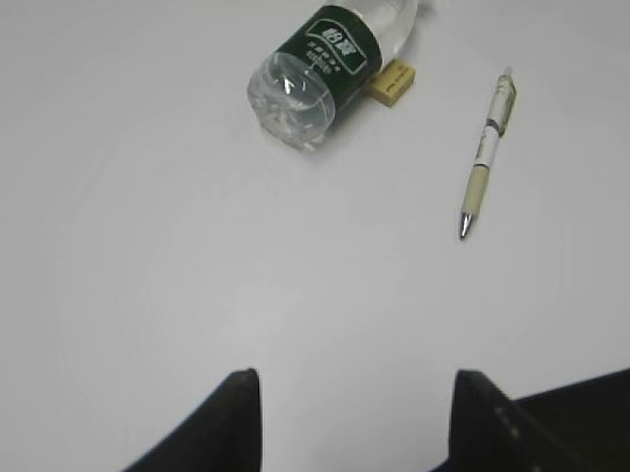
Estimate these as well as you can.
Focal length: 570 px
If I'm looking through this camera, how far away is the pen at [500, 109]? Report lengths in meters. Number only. 0.402
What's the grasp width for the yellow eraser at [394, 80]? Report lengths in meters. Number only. 0.022
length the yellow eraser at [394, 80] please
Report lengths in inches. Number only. 1.4
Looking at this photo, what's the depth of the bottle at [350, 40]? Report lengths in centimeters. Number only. 37.1
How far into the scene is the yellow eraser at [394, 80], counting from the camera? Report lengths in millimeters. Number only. 410
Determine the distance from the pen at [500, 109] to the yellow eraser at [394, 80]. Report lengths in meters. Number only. 0.077
